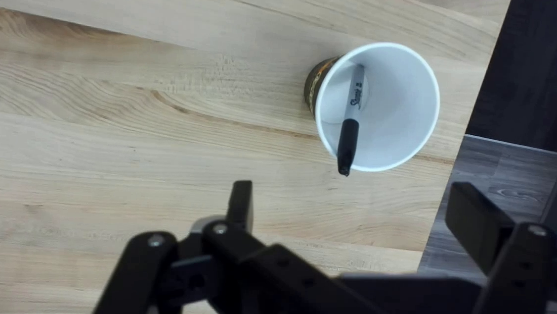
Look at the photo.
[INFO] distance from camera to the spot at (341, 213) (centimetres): 38.9
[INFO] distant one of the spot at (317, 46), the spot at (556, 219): spot at (556, 219)
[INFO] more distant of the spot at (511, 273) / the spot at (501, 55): spot at (501, 55)
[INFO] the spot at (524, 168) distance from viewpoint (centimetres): 142.1
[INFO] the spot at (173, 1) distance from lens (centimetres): 30.8
